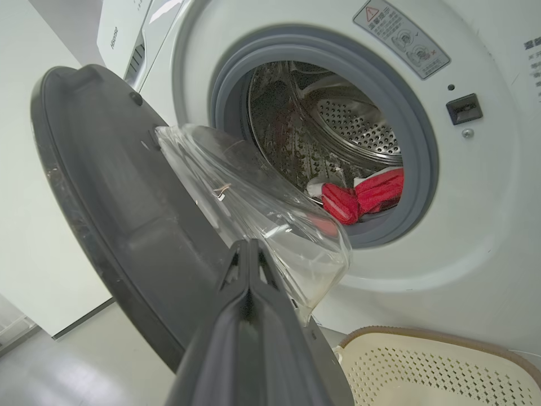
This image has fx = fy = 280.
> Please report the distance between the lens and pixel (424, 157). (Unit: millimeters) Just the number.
275
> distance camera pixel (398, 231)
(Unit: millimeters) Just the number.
357
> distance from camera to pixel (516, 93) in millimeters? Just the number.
194
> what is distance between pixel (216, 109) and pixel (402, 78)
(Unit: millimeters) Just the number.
242
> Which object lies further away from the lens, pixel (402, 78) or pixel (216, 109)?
pixel (216, 109)
